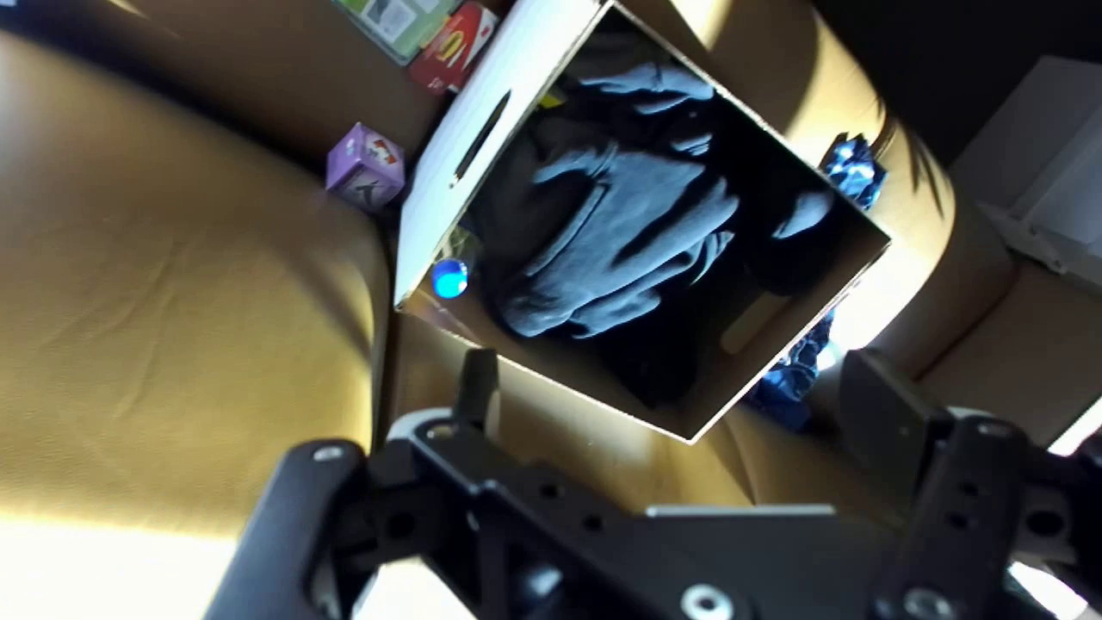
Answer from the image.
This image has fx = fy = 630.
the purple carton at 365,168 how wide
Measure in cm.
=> 8.9 cm.
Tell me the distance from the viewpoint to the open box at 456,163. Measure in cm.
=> 60.0 cm.
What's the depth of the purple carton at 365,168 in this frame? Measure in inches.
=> 27.0 in.
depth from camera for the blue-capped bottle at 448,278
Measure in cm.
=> 59.7 cm.
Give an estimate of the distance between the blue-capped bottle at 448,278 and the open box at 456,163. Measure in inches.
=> 4.3 in.
